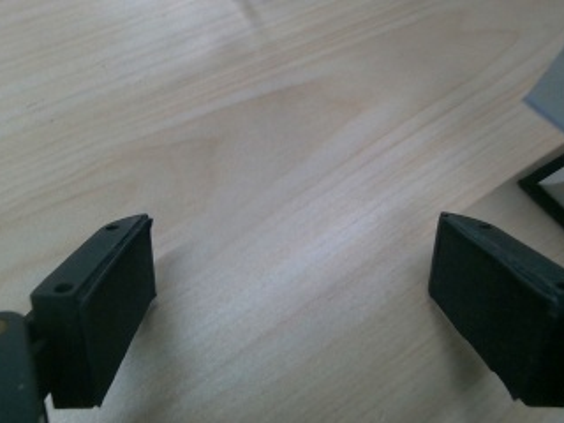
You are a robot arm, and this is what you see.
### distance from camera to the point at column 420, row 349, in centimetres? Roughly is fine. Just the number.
10

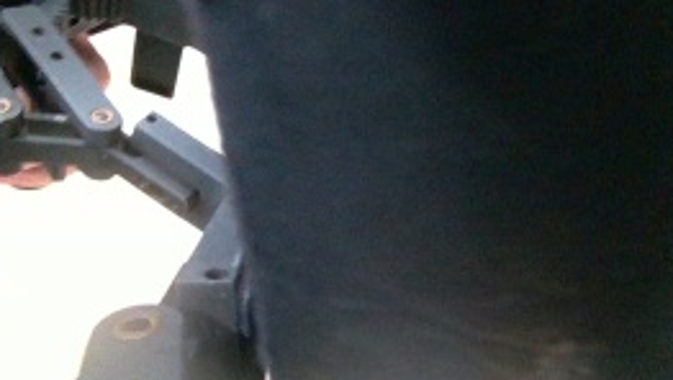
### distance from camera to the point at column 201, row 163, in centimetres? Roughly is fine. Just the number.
14

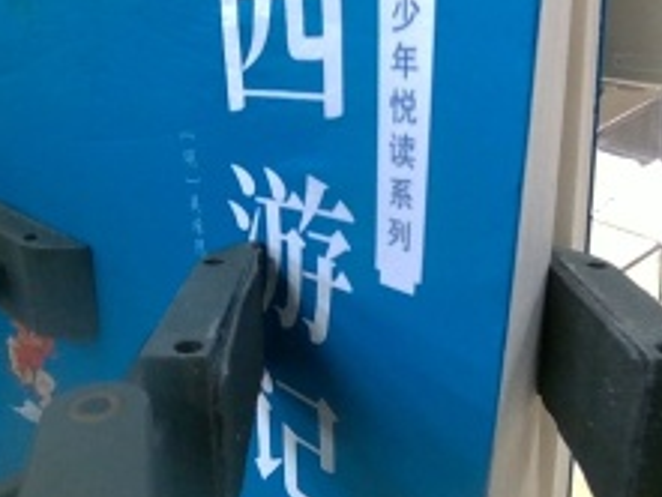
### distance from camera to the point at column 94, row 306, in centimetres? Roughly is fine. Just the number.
14

